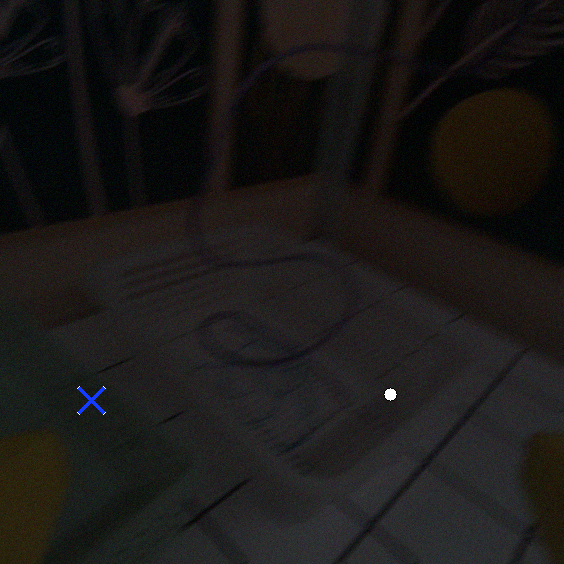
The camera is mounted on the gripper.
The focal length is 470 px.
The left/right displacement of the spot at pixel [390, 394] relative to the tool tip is 111 mm right.
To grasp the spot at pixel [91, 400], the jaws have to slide left.
